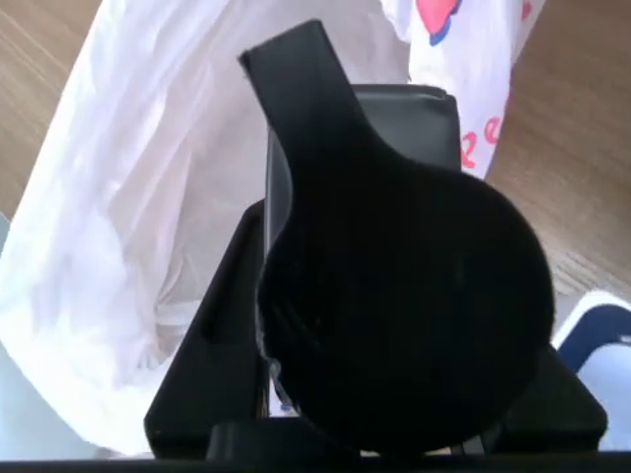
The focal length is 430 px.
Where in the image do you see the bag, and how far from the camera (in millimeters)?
(134, 225), 268 millimeters

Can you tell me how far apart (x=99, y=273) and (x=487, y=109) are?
8.54 inches

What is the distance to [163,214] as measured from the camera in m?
0.293

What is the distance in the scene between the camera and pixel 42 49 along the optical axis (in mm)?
403

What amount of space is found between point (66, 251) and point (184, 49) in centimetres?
13.6

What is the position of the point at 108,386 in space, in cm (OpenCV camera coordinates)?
(-11.1, 8.1, 22.9)

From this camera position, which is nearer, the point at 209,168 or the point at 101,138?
the point at 101,138

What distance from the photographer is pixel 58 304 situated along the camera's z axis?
0.734 feet

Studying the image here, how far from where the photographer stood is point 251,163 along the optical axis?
305 millimetres

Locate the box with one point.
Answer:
(418, 108)

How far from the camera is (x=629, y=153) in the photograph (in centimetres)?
25.4

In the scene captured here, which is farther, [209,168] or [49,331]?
[209,168]

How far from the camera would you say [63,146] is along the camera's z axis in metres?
0.221

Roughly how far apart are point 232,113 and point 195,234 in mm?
92

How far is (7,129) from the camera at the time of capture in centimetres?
38.4

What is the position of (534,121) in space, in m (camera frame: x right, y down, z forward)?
(0.137, -0.072, 0.273)

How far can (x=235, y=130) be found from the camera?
0.312m

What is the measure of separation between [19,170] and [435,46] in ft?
1.164
